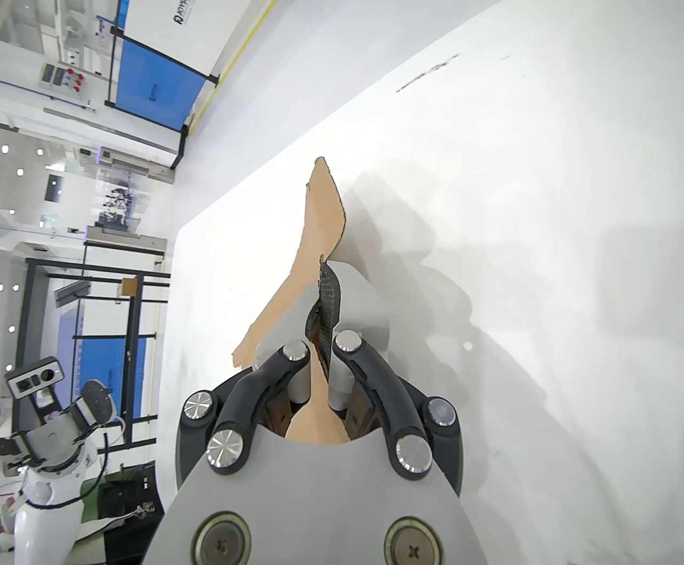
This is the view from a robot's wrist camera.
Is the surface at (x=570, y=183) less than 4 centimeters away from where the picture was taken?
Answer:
No.
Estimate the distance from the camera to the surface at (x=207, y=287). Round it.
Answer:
38 centimeters.
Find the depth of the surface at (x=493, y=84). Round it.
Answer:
10 centimeters.
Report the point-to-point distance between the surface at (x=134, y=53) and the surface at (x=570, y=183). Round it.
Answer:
404 centimeters.
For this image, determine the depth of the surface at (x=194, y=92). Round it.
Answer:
308 centimeters.
